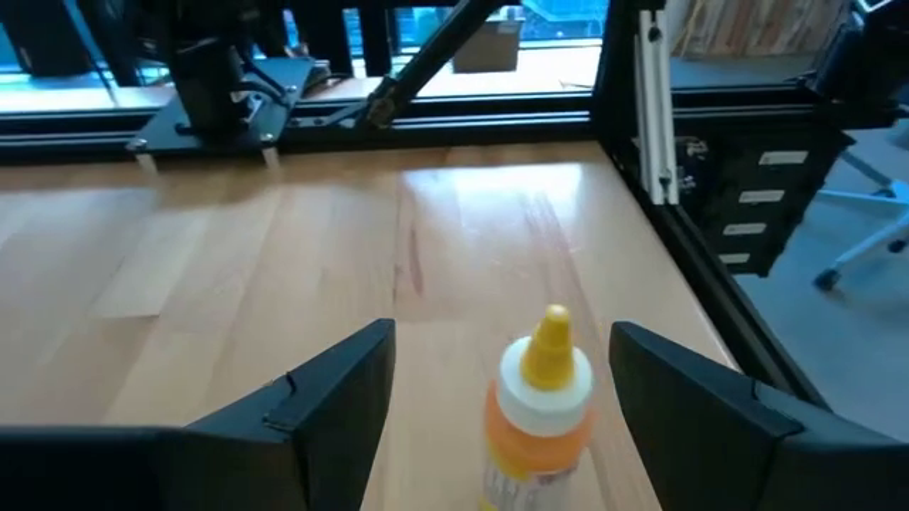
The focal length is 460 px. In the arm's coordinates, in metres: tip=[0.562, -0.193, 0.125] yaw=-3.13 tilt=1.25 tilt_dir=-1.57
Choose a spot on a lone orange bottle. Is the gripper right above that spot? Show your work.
Lone orange bottle: pixel (537, 412)
Spot straight below the gripper: below the picture
Gap right in the picture ~ 0.012 m
Gap up in the picture ~ 0.000 m
Picture right, in the arm's axes = (cos(yaw), sin(yaw)) = (cos(-3.13), sin(-3.13)) = (-1.000, -0.012)
Picture up, in the arm's axes = (-sin(yaw), cos(yaw)) = (0.012, -1.000)
Move = gap right * picture right + gap up * picture up = 0.012 * (-1.000, -0.012) + 0.000 * (0.012, -1.000) = (-0.012, 0.000) m
Goal = tip + move = (0.562, -0.193) + (-0.012, 0.000) = (0.550, -0.193) m
Distance to move = sqrt((-0.012)**2 + 0.000**2) = 0.012 m
Lined up (within 0.02 m)? 0.012 < 0.02, so yes
